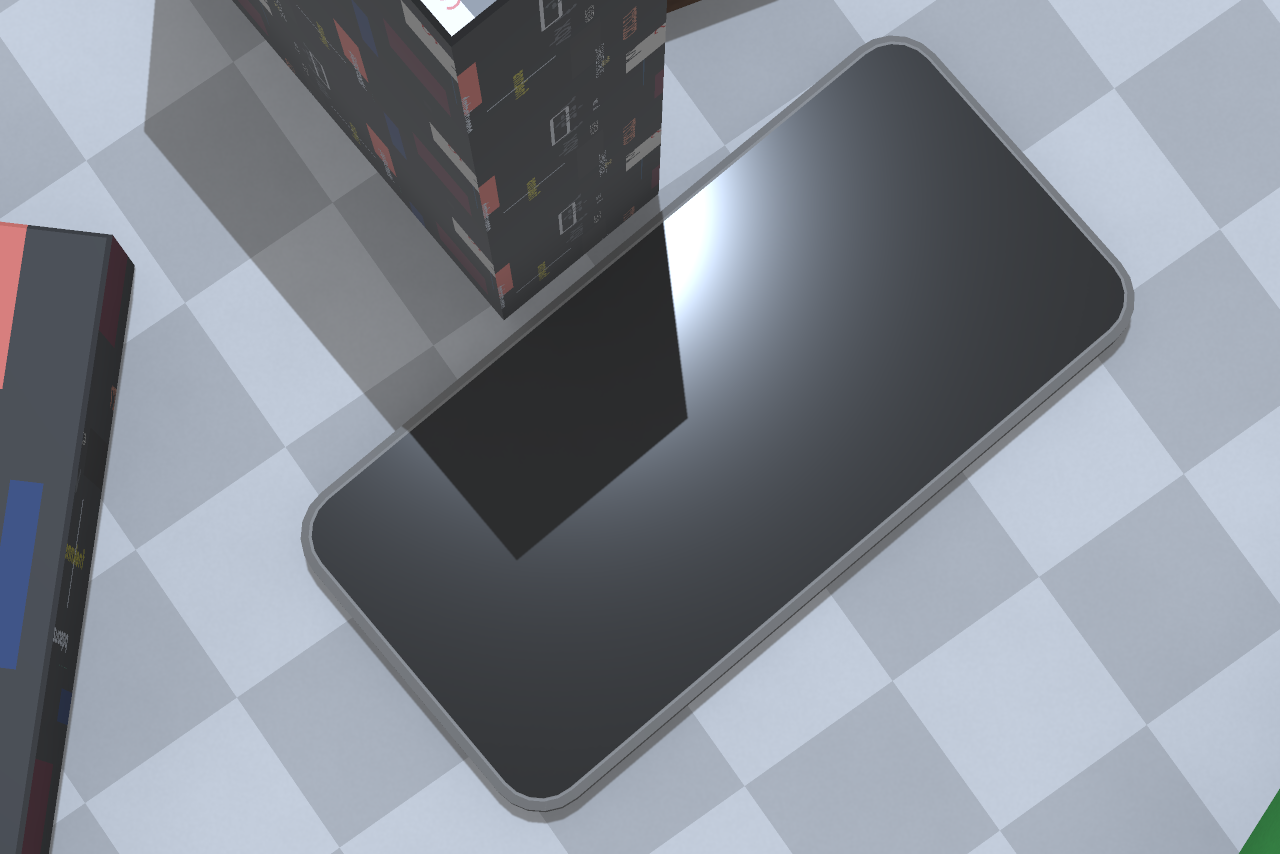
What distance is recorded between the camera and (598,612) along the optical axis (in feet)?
1.797

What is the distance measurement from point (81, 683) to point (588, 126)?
14.4 cm

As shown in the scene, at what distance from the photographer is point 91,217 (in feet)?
1.859

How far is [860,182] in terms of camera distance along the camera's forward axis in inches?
22.04

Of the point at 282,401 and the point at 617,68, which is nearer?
the point at 617,68

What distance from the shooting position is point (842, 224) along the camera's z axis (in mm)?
559

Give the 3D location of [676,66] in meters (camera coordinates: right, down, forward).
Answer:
(0.006, -0.064, 0.572)

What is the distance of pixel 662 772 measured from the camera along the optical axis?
0.552 metres

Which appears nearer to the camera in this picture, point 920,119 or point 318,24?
point 318,24

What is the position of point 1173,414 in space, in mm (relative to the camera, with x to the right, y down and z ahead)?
(93, -2, 562)

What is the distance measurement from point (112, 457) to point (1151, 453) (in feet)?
0.593

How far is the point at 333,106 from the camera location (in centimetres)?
55.3

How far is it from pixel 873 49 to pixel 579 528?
99 millimetres

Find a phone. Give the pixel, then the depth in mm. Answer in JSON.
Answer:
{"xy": [716, 422], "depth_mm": 553}

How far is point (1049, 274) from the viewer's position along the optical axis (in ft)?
1.829

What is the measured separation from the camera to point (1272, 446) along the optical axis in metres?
0.561

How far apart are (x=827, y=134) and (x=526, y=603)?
97 mm
